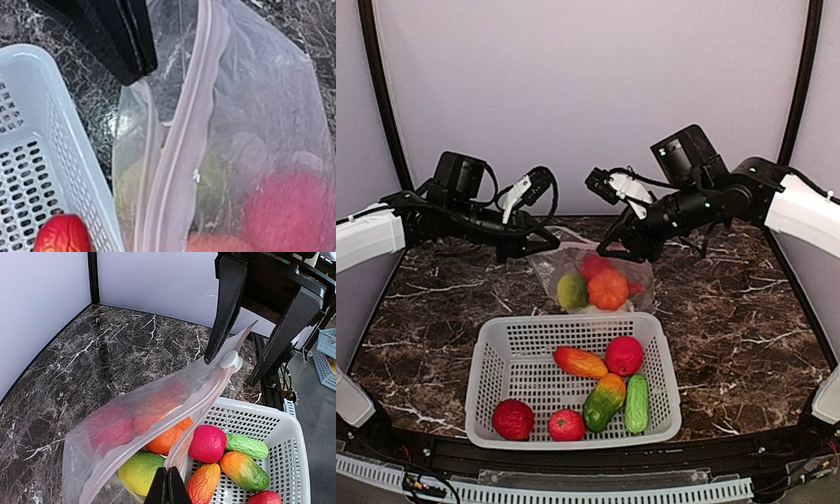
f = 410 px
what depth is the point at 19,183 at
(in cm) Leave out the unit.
38.0

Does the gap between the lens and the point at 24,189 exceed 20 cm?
yes

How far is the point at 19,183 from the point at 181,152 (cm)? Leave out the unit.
31.0

